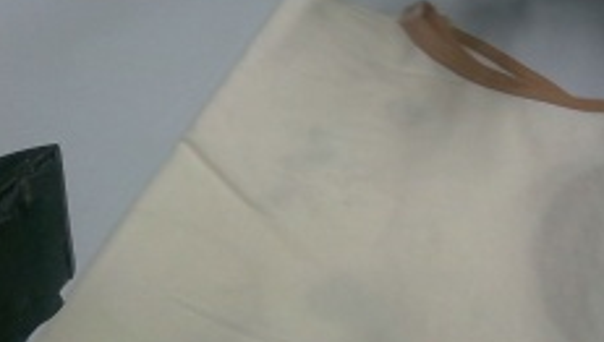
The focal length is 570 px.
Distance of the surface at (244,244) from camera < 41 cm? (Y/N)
Y
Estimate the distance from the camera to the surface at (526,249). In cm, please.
roughly 23.5 cm
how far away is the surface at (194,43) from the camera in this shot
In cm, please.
roughly 32.4 cm
